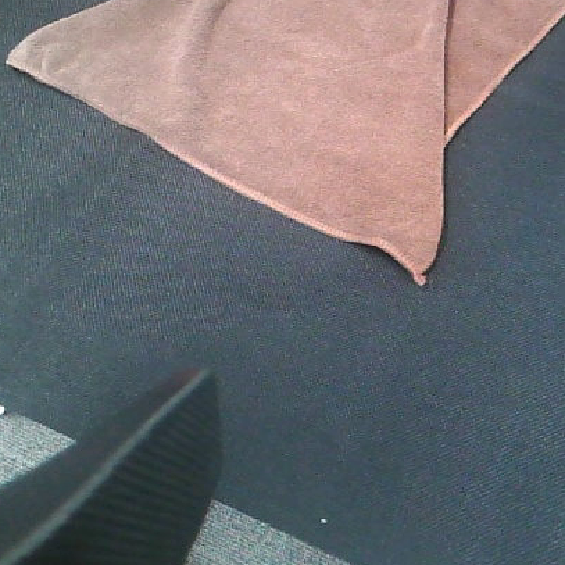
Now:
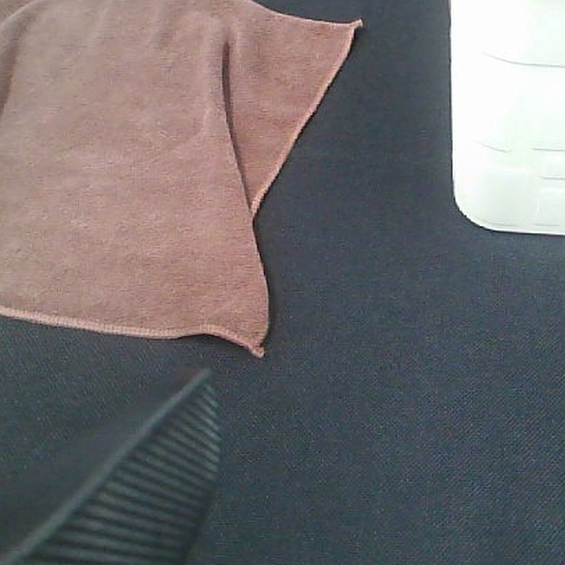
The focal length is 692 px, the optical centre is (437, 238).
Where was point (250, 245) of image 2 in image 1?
[437, 172]
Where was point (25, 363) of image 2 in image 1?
[215, 224]
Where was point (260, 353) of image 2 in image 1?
[421, 281]
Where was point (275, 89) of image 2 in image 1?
[499, 18]
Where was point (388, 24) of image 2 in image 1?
out of view
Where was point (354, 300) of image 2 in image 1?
[523, 257]
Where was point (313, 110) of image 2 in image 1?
[530, 48]
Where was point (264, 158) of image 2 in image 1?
[470, 88]
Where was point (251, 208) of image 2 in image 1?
[446, 136]
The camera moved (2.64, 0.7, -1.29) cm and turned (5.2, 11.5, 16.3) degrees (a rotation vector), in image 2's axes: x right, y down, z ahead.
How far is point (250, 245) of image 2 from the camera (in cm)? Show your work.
Match in image 1: (437, 172)
Lens distortion: small
Without the rotation = (437, 172) rotated by (-5.2, -11.5, -16.3) degrees = (288, 256)
Shift in x = 288 − 250 = 38 px
Pixels from centre = 288 − 437 = -149 px
Depth = (focal length × move right − pixels from centre × move ahead) / shift = (692 × 2.64 − (-149) × (-1.29)) / 38 = (1826.88 − 192.21) / 38 = 1634.67 / 38 = 43.0 cm
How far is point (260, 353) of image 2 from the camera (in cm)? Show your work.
Match in image 1: (421, 281)
Lens distortion: small
Without the rotation = (421, 281) rotated by (-5.2, -11.5, -16.3) degrees = (303, 369)
Shift in x = 303 − 260 = 43 px
Pixels from centre = 303 − 437 = -134 px
Depth = (focal length × move right − pixels from centre × move ahead) / shift = (692 × 2.64 − (-134) × (-1.29)) / 43 = (1826.88 − 172.86) / 43 = 1654.02 / 43 = 38.5 cm
